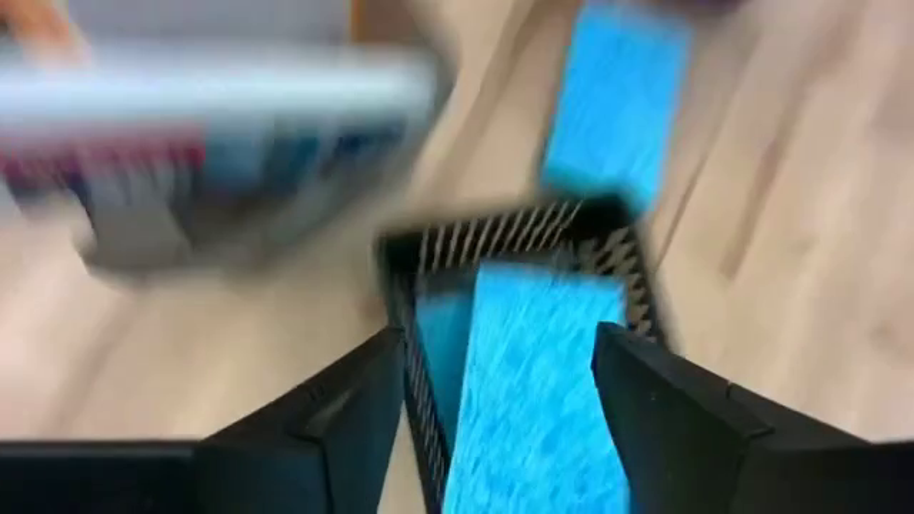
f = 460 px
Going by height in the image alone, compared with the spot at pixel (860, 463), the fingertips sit higher.
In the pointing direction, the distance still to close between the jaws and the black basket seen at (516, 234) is 11.5 cm.
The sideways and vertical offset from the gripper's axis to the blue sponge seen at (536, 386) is 1.9 cm right and 5.2 cm down.
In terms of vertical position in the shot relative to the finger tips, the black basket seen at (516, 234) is further up.
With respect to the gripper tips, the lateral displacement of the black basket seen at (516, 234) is 1.6 cm right.
